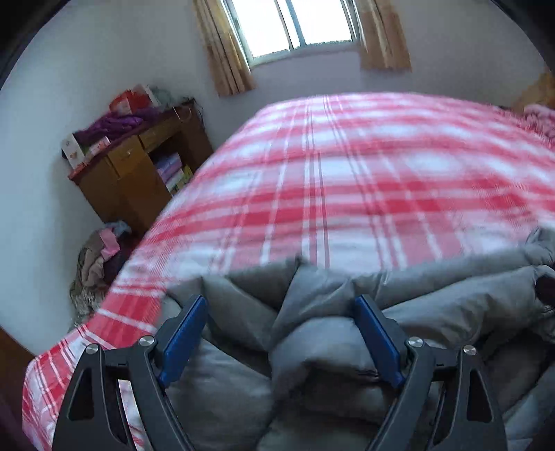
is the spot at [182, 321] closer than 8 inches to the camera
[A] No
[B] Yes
B
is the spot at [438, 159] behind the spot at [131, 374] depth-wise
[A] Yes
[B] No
A
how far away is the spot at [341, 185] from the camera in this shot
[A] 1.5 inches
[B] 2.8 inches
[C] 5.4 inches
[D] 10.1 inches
D
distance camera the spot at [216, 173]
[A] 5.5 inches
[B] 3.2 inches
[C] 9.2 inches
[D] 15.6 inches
D
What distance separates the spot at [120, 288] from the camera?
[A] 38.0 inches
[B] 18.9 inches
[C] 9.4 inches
C
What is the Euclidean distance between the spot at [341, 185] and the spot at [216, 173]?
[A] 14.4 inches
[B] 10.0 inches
B
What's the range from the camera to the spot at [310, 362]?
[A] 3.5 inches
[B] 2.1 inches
A
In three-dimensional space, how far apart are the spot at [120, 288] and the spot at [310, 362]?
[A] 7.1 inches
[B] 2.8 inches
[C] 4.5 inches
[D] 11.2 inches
D
